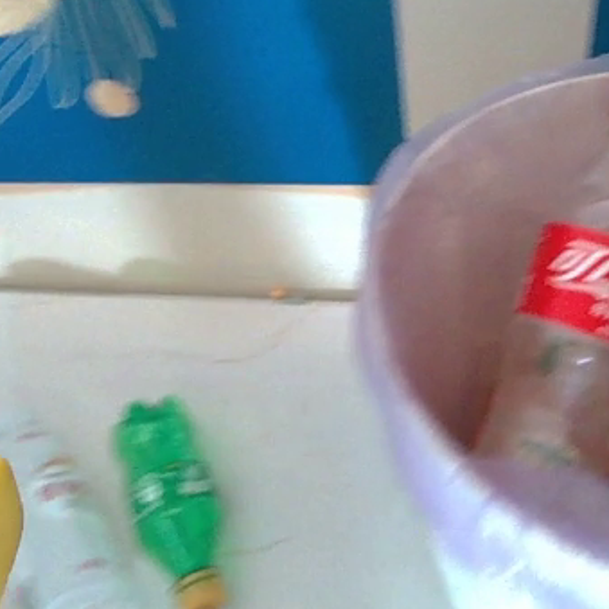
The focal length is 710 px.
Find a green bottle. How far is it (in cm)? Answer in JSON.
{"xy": [175, 503], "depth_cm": 47.9}
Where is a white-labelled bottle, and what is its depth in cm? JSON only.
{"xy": [70, 591], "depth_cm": 43.6}
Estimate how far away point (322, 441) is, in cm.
56.2
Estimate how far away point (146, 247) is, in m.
0.67
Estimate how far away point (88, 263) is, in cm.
69.5
